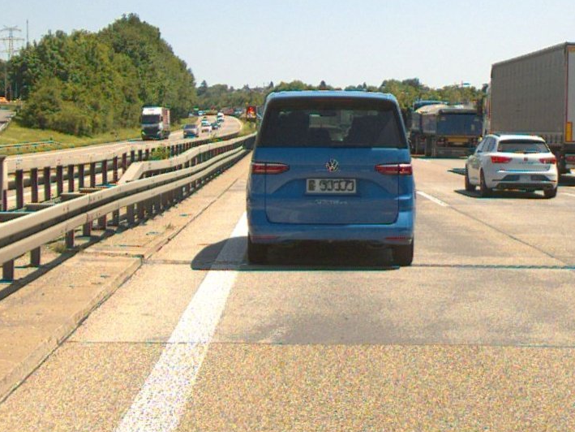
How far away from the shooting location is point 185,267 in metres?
13.9

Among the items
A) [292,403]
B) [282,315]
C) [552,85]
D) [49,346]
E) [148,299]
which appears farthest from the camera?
[552,85]

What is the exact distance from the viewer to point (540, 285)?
12443 millimetres

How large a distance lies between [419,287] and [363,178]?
194 cm

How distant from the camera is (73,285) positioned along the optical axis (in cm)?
1168

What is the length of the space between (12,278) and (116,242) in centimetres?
396

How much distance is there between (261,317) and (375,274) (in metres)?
3.10

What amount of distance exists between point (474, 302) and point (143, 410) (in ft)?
16.0

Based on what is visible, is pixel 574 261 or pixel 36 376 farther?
pixel 574 261

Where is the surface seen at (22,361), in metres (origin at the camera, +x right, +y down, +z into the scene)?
(-1.60, 0.83, 8.05)

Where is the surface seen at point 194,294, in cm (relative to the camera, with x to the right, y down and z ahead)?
(-82, 65, 1162)

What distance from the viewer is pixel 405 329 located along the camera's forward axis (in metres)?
9.80

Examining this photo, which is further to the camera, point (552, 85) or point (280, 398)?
point (552, 85)

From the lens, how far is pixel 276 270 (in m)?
13.6

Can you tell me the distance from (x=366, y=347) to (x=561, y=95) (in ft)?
98.7

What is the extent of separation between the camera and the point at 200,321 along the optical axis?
10.0 meters

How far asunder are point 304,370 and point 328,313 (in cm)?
236

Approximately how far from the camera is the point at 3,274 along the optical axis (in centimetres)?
1206

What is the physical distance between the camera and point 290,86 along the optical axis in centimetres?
1436

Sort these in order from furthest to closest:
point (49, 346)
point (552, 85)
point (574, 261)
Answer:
point (552, 85) → point (574, 261) → point (49, 346)

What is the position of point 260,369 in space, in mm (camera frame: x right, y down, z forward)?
(-166, 903, 8234)

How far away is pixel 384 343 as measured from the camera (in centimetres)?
915

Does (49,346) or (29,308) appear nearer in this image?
(49,346)
